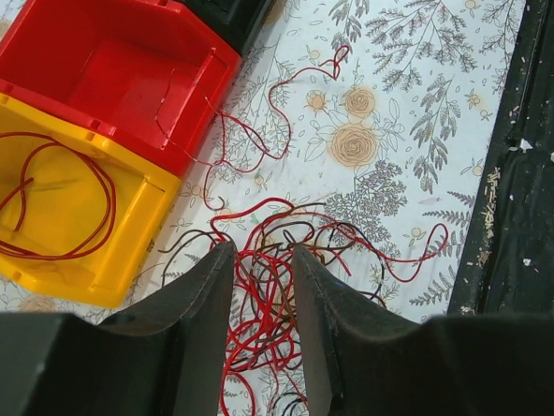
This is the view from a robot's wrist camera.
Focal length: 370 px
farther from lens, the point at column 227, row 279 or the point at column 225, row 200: The point at column 225, row 200.
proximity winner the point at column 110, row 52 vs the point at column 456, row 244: The point at column 456, row 244.
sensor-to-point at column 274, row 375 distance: 29.4 cm.
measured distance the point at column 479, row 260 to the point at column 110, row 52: 39.9 cm.
